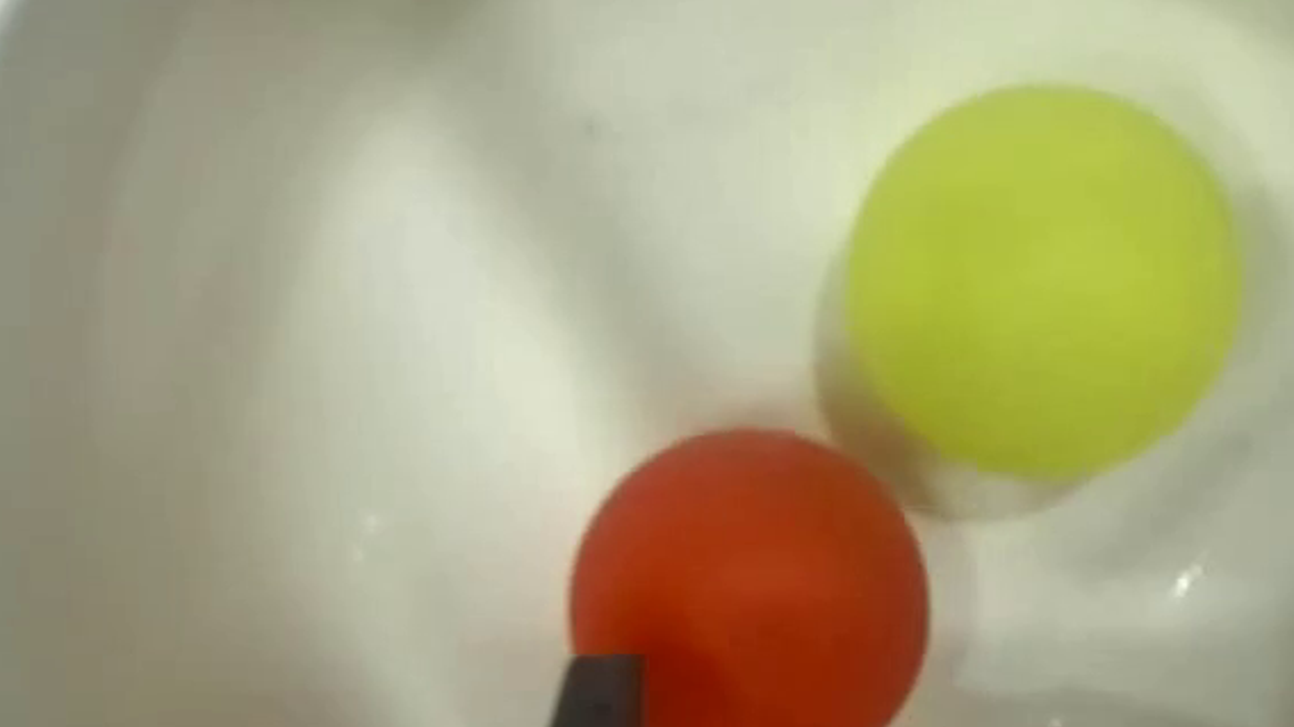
Query: How far apart, point to point, are the red ball at (759, 593) and the yellow ball at (1042, 281), in cm? Leave out the unit.
Result: 4.3
Query: i need the depth for the red ball at (759, 593)
I need it in cm. Leave out the unit.
Result: 16.2
Query: Let's figure out how wide the yellow ball at (1042, 281) is. I need it in cm. Leave out the unit.
Result: 4.1
Query: Estimate the distance between the camera and the yellow ball at (1042, 281). I need it in cm. Leave out the unit.
Result: 16.8
